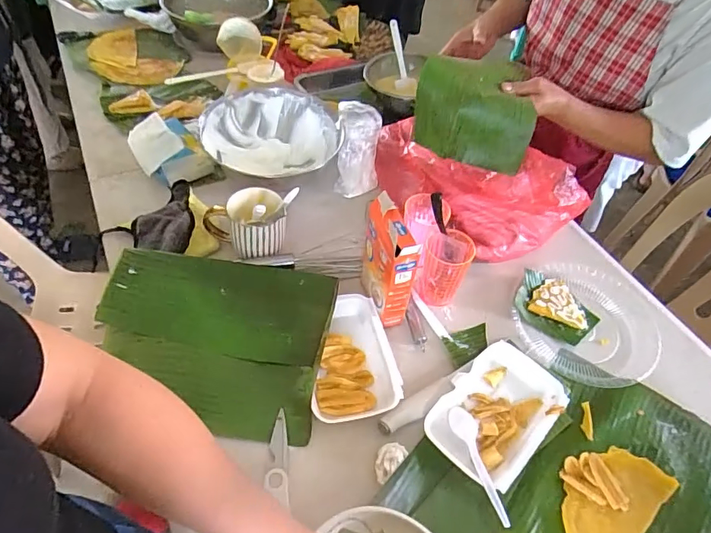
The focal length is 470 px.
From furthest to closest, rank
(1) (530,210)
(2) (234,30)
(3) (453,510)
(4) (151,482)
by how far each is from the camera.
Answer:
(2) (234,30), (1) (530,210), (3) (453,510), (4) (151,482)

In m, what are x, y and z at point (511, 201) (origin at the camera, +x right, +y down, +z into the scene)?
(0.243, -0.101, 0.732)

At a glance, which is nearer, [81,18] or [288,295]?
[288,295]

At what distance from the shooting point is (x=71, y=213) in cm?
172.6

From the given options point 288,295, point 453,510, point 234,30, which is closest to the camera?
point 453,510

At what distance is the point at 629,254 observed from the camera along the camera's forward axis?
1090mm

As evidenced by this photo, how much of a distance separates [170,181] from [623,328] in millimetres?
755

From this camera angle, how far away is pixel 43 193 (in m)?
1.327

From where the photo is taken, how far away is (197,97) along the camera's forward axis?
3.247 ft

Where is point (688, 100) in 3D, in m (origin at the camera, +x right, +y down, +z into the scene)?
(0.493, -0.246, 0.694)

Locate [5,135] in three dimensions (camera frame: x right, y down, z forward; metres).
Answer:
(-0.765, -0.288, 1.040)

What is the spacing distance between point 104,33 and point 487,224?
3.366ft

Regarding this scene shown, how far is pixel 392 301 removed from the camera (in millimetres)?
633

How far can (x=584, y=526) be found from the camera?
509 mm

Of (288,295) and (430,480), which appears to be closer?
(430,480)

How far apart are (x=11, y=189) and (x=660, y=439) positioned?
1.338 m

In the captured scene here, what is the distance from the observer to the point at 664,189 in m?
1.405

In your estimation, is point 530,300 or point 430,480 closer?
point 430,480

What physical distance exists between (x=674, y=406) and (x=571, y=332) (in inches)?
5.95

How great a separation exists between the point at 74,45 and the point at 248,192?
725 millimetres

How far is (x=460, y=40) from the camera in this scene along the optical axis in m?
0.813

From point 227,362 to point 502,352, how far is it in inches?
14.46

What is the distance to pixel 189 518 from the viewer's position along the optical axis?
34.6 centimetres
